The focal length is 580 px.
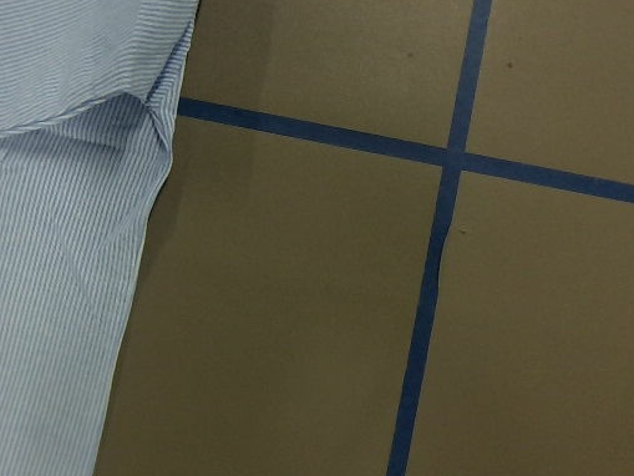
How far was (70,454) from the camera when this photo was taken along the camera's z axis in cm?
29.6

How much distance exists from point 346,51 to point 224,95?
71mm

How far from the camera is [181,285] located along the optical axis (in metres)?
0.303

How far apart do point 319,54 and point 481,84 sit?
9.0 cm

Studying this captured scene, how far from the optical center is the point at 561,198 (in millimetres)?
316

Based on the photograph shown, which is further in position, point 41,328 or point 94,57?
point 41,328

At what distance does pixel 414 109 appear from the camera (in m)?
0.313

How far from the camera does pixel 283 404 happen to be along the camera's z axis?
30.6 centimetres

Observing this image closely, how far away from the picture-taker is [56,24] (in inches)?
11.39

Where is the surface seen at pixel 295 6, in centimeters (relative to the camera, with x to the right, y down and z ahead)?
(-1.1, -12.6, 30.8)

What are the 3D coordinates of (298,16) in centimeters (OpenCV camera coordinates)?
(-1.0, -12.0, 30.8)

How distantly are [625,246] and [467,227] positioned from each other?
3.43 inches

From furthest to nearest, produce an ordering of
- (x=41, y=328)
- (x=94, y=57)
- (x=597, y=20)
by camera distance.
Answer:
1. (x=597, y=20)
2. (x=41, y=328)
3. (x=94, y=57)

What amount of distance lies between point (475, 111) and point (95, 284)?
223mm

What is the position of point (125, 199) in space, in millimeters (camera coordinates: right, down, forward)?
(-100, -20, 298)

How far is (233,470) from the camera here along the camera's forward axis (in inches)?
11.97

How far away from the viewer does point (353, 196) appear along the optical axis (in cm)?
31.0

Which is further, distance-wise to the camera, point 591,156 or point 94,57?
point 591,156

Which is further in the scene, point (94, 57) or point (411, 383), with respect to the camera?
point (411, 383)

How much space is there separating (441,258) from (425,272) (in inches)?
0.45

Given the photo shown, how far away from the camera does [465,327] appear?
31.2 centimetres

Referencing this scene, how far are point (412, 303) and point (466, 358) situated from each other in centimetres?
4.1

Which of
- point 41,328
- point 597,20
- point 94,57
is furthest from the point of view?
point 597,20
